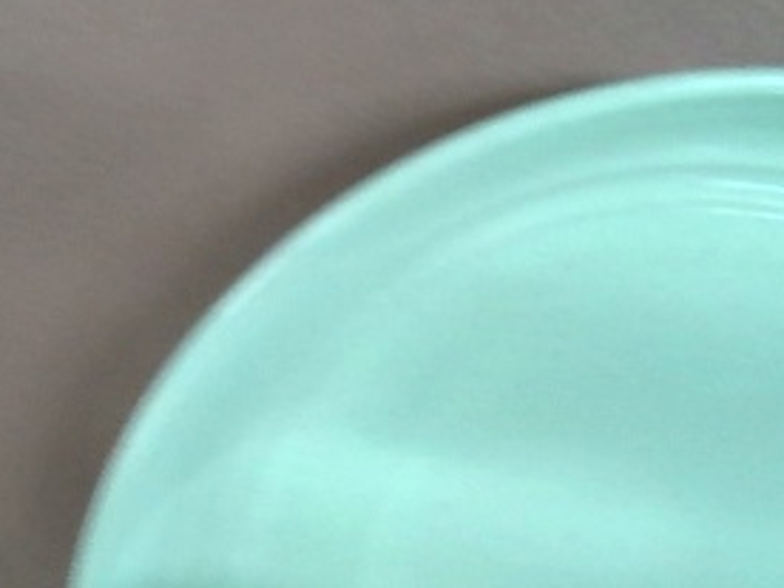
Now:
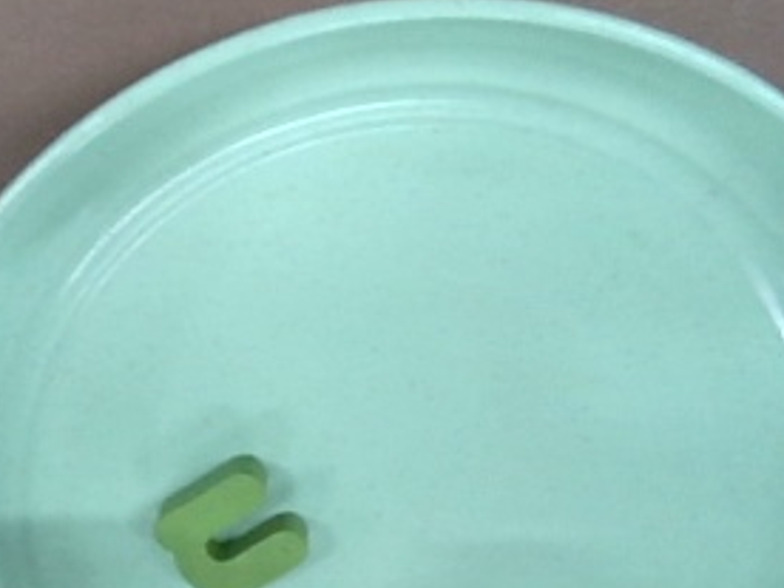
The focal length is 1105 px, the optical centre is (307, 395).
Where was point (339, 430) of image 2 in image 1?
[585, 530]
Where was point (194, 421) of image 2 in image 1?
[429, 500]
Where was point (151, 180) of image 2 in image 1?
[451, 231]
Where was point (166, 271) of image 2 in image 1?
[435, 331]
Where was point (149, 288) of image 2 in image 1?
[412, 347]
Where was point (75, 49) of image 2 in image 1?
[379, 76]
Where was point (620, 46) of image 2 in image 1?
out of view
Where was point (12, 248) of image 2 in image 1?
[299, 284]
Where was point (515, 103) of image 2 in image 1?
out of view
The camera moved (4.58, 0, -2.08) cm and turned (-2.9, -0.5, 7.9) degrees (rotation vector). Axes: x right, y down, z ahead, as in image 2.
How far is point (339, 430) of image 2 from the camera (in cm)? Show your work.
Same point in image 1: (585, 530)
Lens distortion: small
Corrected for the turn = (585, 530) rotated by (2.9, 0.5, -7.9) degrees = (606, 434)
Shift in x = 606 − 339 = 267 px
Pixels from centre = 606 − 307 = 299 px
Depth = (focal length × move right − pixels from centre × move ahead) ÷ shift = (1105 × 4.58 − 299 × (-2.08)) ÷ 267 = (5060.9 − (-621.92)) ÷ 267 = 5682.82 ÷ 267 = 21.3 cm
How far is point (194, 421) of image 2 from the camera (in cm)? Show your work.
Same point in image 1: (429, 500)
Lens distortion: small
Corrected for the turn = (429, 500) rotated by (2.9, 0.5, -7.9) degrees = (448, 426)
Shift in x = 448 − 194 = 254 px
Pixels from centre = 448 − 307 = 141 px
Depth = (focal length × move right − pixels from centre × move ahead) ÷ shift = (1105 × 4.58 − 141 × (-2.08)) ÷ 254 = (5060.9 − (-293.28)) ÷ 254 = 5354.18 ÷ 254 = 21.1 cm
